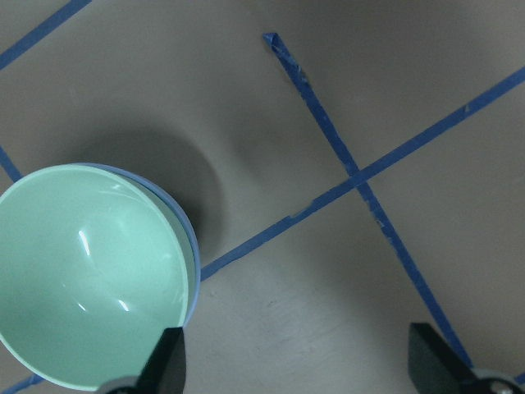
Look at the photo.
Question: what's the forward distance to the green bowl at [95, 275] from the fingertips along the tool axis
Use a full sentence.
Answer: Along where the gripper points, the separation between its tips and the green bowl is 15.7 centimetres.

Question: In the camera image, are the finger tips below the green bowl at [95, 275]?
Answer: Yes.

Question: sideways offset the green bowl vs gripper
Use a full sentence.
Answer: The lateral move that lines the hand up with the green bowl is 15.6 centimetres left.

